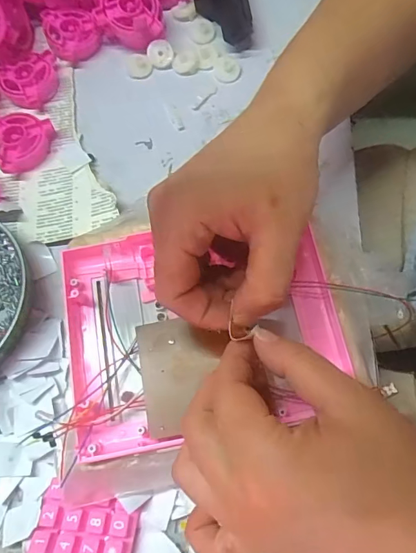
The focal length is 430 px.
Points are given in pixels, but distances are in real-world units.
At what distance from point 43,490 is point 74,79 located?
0.333m

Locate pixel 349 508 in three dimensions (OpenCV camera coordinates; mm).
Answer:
(50, 82, 149)

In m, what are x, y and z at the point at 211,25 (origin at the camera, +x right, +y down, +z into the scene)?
(0.003, -0.229, 0.394)

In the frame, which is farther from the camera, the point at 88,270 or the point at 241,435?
the point at 88,270

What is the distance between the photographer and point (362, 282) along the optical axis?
0.882 feet

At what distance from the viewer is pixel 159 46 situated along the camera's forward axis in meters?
0.381

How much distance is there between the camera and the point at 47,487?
10.48 inches

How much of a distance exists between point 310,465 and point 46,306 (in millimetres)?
227

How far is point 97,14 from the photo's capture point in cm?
37.4

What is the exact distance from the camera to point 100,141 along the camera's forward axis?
35.7 centimetres

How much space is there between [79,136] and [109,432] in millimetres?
242

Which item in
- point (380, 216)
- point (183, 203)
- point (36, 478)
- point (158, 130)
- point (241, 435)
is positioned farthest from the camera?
point (380, 216)

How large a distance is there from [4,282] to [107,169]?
119 mm

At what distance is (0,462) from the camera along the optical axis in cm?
27.2

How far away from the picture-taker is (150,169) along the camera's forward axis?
0.351m

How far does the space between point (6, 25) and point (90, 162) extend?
0.133m

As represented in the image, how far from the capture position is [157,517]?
0.856 feet

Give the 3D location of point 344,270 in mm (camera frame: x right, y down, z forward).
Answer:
(87, -4, 272)

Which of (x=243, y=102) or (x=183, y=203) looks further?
(x=243, y=102)

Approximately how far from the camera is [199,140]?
1.176 feet

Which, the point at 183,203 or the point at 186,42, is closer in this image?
the point at 183,203

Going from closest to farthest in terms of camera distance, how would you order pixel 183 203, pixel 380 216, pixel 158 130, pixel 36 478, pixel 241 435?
pixel 241 435 < pixel 183 203 < pixel 36 478 < pixel 158 130 < pixel 380 216

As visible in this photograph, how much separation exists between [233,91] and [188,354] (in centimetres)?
23.9
